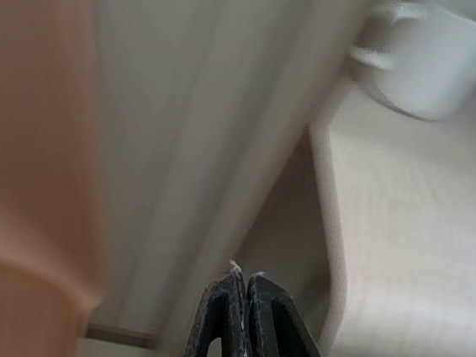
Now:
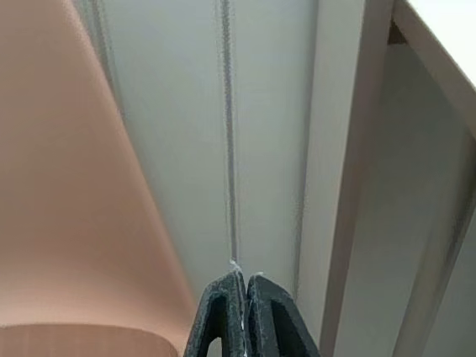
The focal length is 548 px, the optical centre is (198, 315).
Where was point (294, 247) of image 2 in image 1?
[195, 253]
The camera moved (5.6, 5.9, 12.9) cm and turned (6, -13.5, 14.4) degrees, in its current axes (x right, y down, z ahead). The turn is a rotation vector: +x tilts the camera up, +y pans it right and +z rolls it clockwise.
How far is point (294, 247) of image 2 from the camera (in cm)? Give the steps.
Same point in image 1: (195, 253)
Lens distortion: small
Without the rotation = (195, 253) rotated by (-6, 13.5, -14.4) degrees = (316, 296)
Parallax in y = 296 - 247 = 49 px
Pixels from centre = 296 - 315 = -19 px
Depth = (focal length * move down - pixels from centre * move ahead) / parallax = (548 * 5.9 - (-19) * 12.9) / 49 = (3233.2 - (-245.1)) / 49 = 3478.3 / 49 = 71.0 cm
